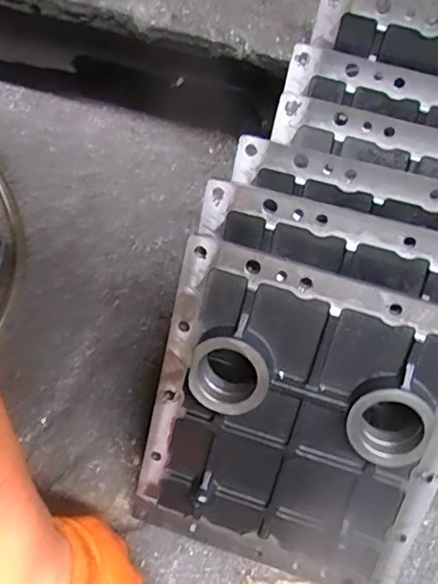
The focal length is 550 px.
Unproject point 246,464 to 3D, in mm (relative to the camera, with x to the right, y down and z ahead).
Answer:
(21, 129, 416)

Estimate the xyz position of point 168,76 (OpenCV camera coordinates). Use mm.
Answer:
(-46, -201, 504)

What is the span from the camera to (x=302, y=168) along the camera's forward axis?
0.384 m

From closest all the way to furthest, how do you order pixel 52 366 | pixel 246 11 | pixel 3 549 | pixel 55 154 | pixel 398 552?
pixel 3 549 → pixel 398 552 → pixel 246 11 → pixel 52 366 → pixel 55 154

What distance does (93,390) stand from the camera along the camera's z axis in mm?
505

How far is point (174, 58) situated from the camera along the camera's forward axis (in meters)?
0.480

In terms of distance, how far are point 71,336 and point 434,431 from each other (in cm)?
32.6

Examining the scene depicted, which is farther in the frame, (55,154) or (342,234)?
(55,154)

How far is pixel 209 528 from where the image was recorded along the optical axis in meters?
0.448

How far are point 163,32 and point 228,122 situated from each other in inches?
4.16

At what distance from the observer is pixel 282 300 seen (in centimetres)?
36.2

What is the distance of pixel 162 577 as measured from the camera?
448 mm

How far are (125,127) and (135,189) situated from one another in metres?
0.078

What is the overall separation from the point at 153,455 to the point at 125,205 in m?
0.272

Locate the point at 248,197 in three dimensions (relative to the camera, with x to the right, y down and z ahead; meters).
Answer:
(0.021, -0.066, 0.377)

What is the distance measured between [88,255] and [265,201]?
0.239 meters

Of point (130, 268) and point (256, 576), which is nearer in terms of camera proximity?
point (256, 576)

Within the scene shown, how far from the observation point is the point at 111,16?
1.522ft

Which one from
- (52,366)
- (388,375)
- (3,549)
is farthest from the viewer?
(52,366)

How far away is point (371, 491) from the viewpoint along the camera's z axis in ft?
1.289

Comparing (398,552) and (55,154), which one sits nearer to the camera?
(398,552)

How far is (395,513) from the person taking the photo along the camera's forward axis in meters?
0.398

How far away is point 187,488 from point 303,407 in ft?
0.409
